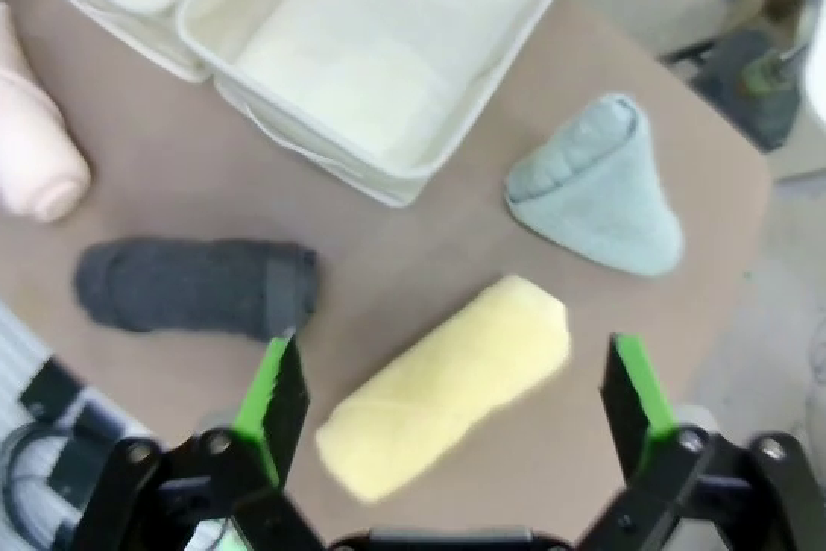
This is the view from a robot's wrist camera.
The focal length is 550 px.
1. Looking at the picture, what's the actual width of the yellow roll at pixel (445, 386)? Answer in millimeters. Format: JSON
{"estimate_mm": 84}
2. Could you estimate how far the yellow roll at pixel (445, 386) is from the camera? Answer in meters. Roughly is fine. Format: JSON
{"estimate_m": 0.41}
